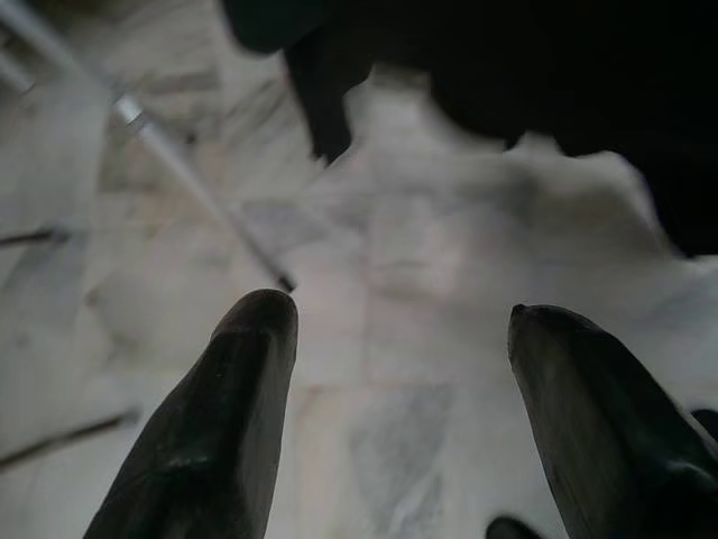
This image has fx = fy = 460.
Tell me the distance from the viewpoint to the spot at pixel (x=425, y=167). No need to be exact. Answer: about 87 centimeters
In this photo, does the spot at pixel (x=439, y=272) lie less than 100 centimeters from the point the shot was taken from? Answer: yes
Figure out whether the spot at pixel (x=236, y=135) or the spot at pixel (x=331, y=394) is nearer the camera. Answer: the spot at pixel (x=331, y=394)
